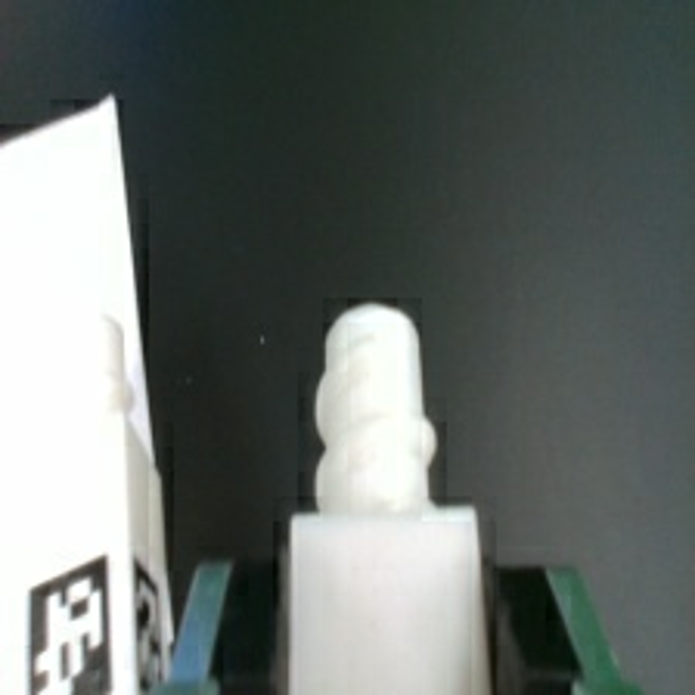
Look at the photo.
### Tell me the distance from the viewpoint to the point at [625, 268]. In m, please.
About 0.187m.

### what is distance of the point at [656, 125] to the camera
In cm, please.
Estimated at 20.7cm.

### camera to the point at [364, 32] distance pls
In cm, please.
That's 22.1cm.

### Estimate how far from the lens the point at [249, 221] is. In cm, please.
Maybe 19.1cm.

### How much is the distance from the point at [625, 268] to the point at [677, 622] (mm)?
Somewhere around 74mm.

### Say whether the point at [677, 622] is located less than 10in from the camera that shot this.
yes

